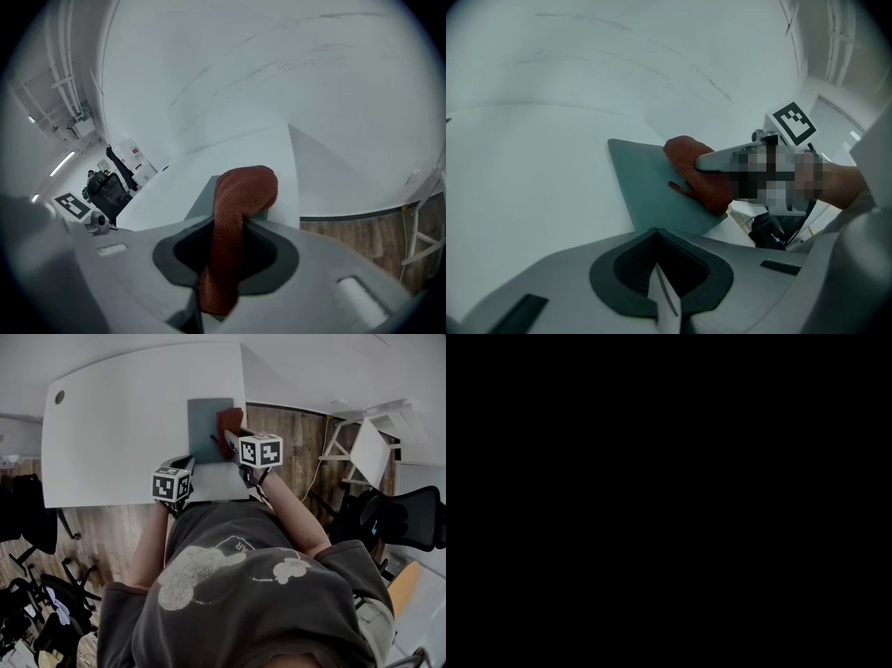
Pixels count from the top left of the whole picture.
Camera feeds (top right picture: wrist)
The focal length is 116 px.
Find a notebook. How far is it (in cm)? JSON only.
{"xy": [646, 191], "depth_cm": 17.1}
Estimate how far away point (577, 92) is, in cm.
30.8
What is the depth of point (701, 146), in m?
0.20
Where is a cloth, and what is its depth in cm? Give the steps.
Location: (691, 167)
Edges: (663, 150), (730, 193)
Span in pixels = √((730 − 663)² + (193 − 150)²) = 80 px
True span ≈ 13.9 cm
Depth = focal length × true span / span in pixels = 116 × 13.9 / 80 = 20.2 cm
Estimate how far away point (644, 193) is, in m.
0.17
